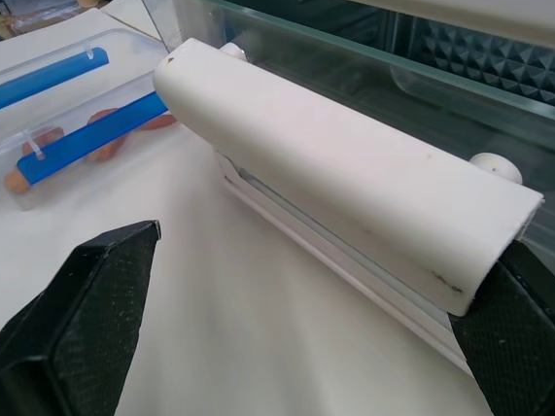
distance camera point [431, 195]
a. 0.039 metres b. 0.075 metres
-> b. 0.075 metres
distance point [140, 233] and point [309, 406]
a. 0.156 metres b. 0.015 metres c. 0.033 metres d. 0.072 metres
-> a. 0.156 metres
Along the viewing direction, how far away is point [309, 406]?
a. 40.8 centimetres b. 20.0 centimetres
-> b. 20.0 centimetres
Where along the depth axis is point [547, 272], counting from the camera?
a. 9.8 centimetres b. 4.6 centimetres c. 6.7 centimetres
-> c. 6.7 centimetres
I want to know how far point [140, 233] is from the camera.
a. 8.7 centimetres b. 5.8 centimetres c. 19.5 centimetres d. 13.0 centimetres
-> a. 8.7 centimetres
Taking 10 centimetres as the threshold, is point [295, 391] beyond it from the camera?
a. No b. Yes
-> b. Yes
